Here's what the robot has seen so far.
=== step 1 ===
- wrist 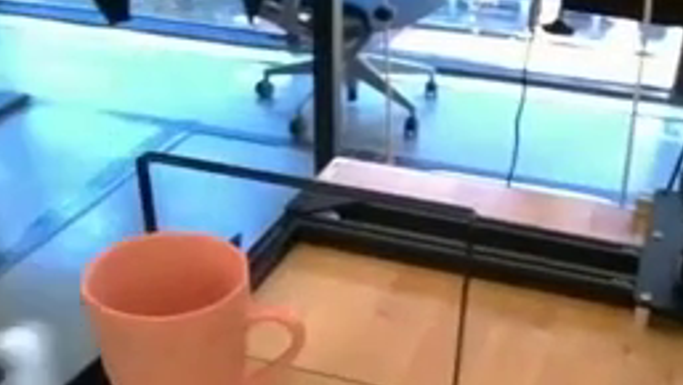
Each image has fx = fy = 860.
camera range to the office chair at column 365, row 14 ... 9.0 ft.
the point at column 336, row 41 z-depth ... 8.0 ft.
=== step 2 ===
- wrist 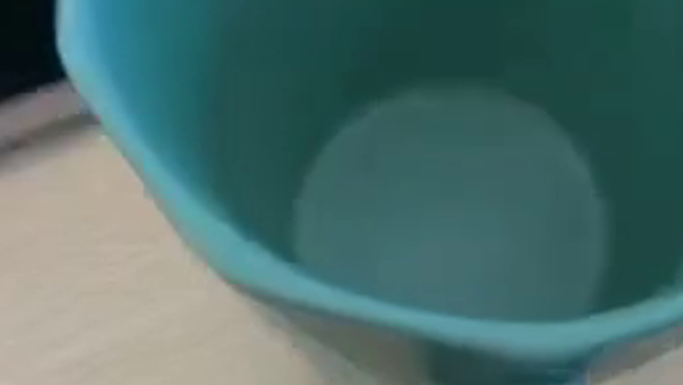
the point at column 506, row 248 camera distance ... 0.4 ft.
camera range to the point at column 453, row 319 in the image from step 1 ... 2.2 ft.
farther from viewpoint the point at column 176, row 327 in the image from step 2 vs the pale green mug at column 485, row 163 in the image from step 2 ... The point at column 176, row 327 in the image from step 2.
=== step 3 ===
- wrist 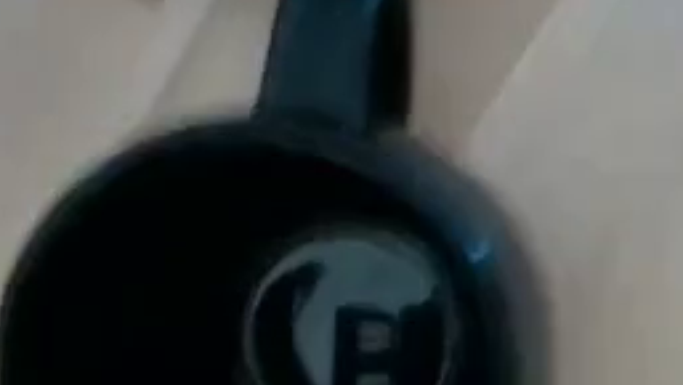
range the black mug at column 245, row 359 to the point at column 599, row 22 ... 0.4 ft.
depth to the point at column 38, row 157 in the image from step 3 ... 0.9 ft.
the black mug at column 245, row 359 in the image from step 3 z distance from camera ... 0.7 ft.
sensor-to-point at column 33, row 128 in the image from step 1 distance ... 10.4 ft.
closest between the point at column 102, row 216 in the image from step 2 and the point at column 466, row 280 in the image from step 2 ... The point at column 466, row 280 in the image from step 2.
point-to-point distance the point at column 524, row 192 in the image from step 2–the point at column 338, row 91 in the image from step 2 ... 0.1 ft.
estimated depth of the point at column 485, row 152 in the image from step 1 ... 9.9 ft.
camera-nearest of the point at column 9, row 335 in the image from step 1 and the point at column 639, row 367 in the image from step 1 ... The point at column 639, row 367 in the image from step 1.
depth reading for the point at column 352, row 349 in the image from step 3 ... 0.7 ft.
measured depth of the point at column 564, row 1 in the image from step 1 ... 3.9 ft.
